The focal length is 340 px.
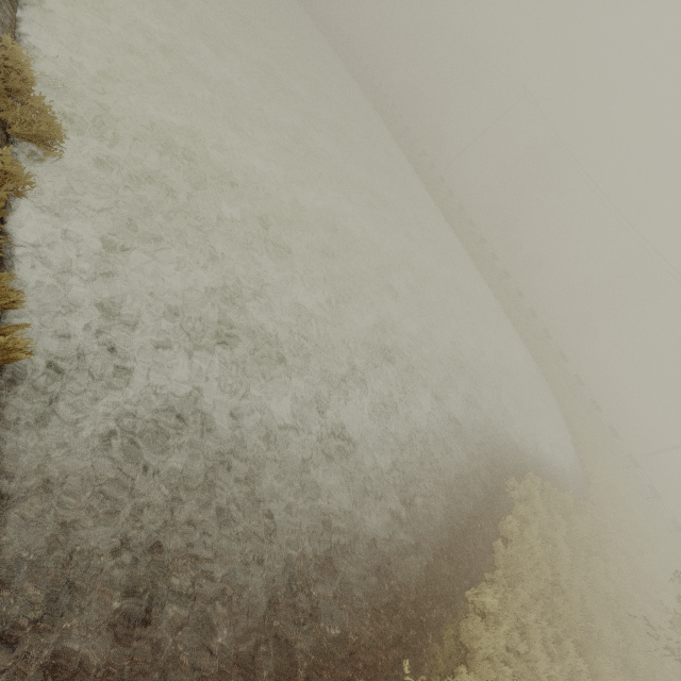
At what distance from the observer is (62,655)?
2.95 meters

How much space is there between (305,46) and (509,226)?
32.1m

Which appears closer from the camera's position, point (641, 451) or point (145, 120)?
point (145, 120)

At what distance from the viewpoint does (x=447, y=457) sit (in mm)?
9000

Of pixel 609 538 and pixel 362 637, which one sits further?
pixel 609 538

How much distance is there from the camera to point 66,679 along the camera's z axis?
289 centimetres

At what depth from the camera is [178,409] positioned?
4.86 meters

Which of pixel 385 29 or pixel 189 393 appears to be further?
pixel 385 29

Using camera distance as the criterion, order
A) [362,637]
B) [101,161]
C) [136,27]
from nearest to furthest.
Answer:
[362,637], [101,161], [136,27]

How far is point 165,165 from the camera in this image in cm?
791

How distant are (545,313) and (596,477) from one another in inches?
886

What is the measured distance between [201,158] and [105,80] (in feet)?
8.29

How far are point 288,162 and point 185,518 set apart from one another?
42.2 feet

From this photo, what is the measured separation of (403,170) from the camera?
29062 millimetres

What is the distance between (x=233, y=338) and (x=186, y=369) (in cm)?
120

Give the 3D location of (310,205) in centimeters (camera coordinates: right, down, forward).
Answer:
(-109, -485, 1228)

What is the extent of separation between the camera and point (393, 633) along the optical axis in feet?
17.0

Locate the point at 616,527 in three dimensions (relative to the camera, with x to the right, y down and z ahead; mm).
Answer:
(11664, 7888, 14383)

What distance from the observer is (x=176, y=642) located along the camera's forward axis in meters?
3.49

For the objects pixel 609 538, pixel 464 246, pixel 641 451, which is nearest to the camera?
pixel 609 538

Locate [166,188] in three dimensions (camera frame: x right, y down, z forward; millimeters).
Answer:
(-3814, -3324, 7465)

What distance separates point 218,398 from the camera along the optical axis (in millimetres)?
5406
